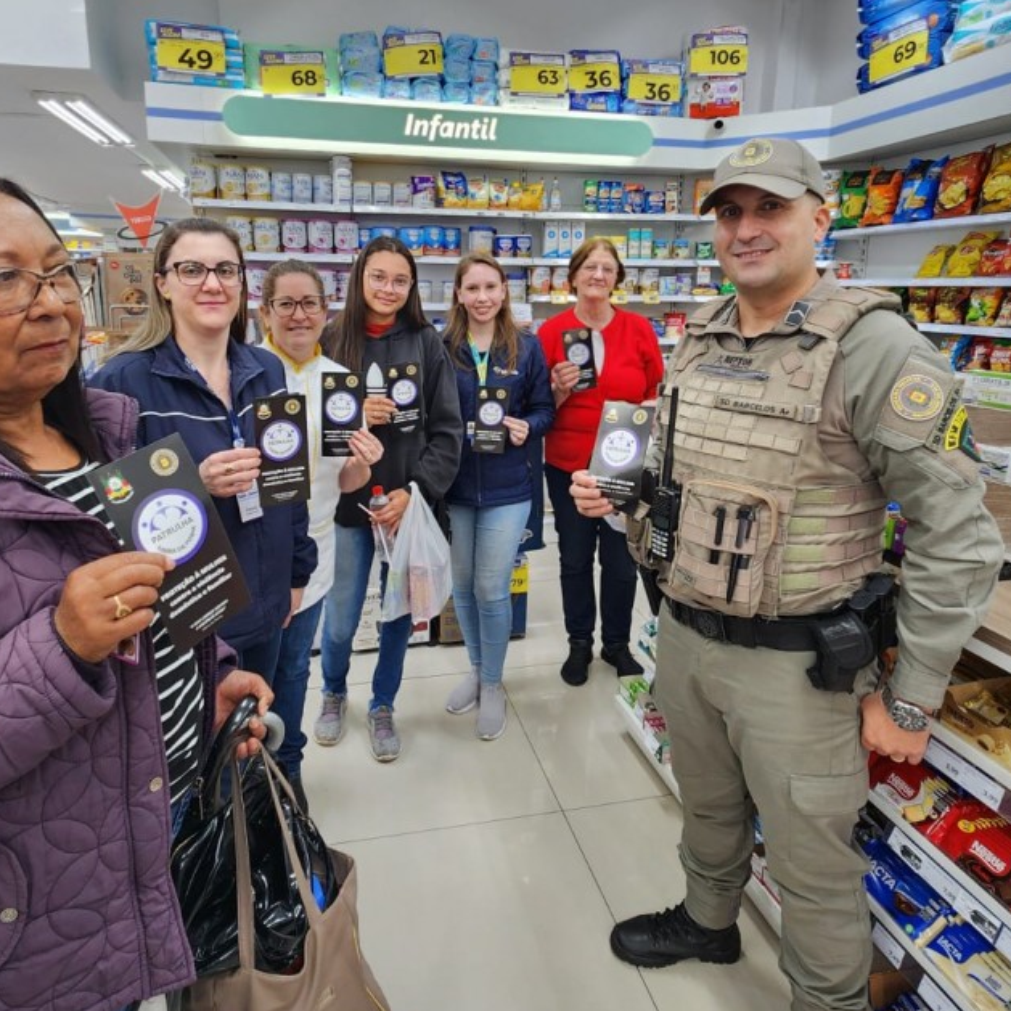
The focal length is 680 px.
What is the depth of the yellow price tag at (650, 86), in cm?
482.0
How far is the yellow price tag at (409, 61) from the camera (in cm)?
431.2
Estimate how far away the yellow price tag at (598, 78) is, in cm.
467.6
